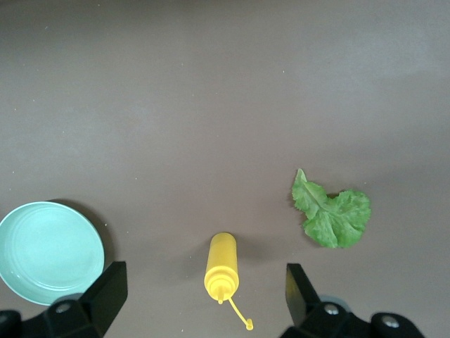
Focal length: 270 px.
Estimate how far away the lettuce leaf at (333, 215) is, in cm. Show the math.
Actual size ≈ 13.9 cm
Opposite edges: (294, 201), (365, 227)
Size in the image = √((365 - 294)² + (227 - 201)²) = 76 px
Distance from the camera = focal length · actual size / size in the image = 270 · 13.9 / 76 = 49.4 cm
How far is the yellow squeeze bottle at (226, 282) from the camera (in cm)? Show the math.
Actual size ≈ 4.6 cm
Opposite edges: (205, 287), (239, 280)
Size in the image = √((239 - 205)² + (287 - 280)²) = 35 px
Distance from the camera = focal length · actual size / size in the image = 270 · 4.6 / 35 = 35.5 cm
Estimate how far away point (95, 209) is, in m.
0.500
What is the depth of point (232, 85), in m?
0.466
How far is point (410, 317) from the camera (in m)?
0.528
